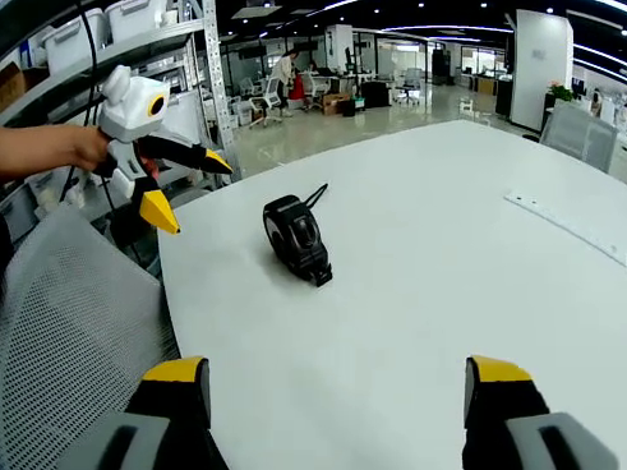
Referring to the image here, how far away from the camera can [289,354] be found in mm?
250

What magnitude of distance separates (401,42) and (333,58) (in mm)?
1669

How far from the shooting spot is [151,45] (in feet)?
2.339

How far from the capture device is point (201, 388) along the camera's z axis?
0.083 meters

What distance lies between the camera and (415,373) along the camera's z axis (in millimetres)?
212

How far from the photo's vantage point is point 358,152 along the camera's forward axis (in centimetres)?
68.9

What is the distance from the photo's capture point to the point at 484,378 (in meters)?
0.077

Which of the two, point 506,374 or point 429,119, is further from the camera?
point 429,119

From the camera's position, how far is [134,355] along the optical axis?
0.218m

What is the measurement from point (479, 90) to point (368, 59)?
8.954 feet

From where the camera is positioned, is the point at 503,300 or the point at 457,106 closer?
the point at 503,300

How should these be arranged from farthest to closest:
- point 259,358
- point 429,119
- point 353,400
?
point 429,119 → point 259,358 → point 353,400

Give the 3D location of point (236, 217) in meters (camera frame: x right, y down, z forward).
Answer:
(-0.141, -0.031, 0.481)

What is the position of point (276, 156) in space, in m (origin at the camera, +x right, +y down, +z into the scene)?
(-0.457, -0.943, 3.146)

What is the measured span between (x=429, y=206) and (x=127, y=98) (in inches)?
18.65

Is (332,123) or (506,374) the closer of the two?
(506,374)

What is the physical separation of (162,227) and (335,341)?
201mm

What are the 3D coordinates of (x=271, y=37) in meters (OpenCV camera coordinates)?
(-1.102, -4.571, 5.019)

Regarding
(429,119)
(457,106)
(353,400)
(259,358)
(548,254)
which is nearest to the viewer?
(353,400)

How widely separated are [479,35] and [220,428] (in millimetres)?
7564

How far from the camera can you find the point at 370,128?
3722 millimetres

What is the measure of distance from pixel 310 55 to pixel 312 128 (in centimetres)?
296.0

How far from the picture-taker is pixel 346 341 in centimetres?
25.4
